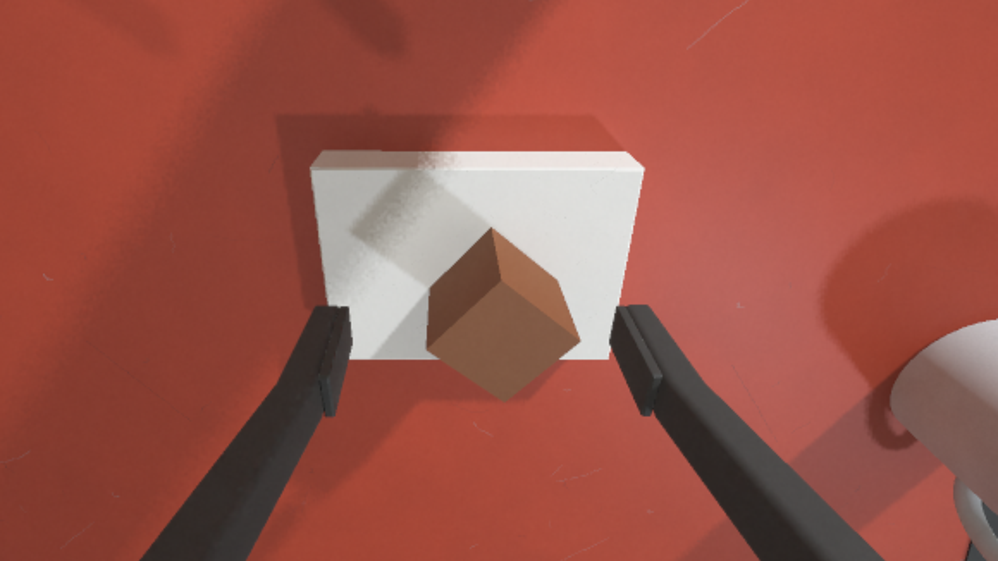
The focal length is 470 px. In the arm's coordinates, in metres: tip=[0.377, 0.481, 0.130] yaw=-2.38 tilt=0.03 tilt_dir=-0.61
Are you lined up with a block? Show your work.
Block: at (498, 317)
Spot straight below the gripper: (470, 218)
Gap right in the picture ≈ 0.008 m
Gap up in the picture ≈ -0.017 m
Picture right, in the arm's axes = (cos(yaw), sin(yaw)) = (cos(-2.38), sin(-2.38)) = (-0.724, -0.690)
Picture up, in the arm's axes = (-sin(yaw), cos(yaw)) = (0.690, -0.724)
Move = gap right × picture right + gap up × picture up = 0.008 × (-0.724, -0.690) + (-0.017) × (0.690, -0.724) = (-0.018, 0.007) m
Target = tip + move = (0.377, 0.481) + (-0.018, 0.007) = (0.359, 0.488) m
Length of the move = √((-0.018)² + 0.007²) = 0.019 m
Lined up (within 0.02 m)? 0.019 < 0.02, so yes
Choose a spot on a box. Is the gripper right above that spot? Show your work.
Box: at (446, 210)
Spot straight below the gripper: (470, 218)
Gap right in the picture ≈ -0.009 m
Gap up in the picture ≈ 0.003 m
Picture right, in the arm's axes = (cos(yaw), sin(yaw)) = (cos(-2.38), sin(-2.38)) = (-0.724, -0.690)
Picture up, in the arm's axes = (-sin(yaw), cos(yaw)) = (0.690, -0.724)
Move = gap right × picture right + gap up × picture up = -0.009 × (-0.724, -0.690) + 0.003 × (0.690, -0.724) = (0.009, 0.004) m
Target = tip + move = (0.377, 0.481) + (0.009, 0.004) = (0.386, 0.485) m
Length of the move = √(0.009² + 0.004²) = 0.010 m
Lined up (within 0.02 m)? 0.010 < 0.02, so yes
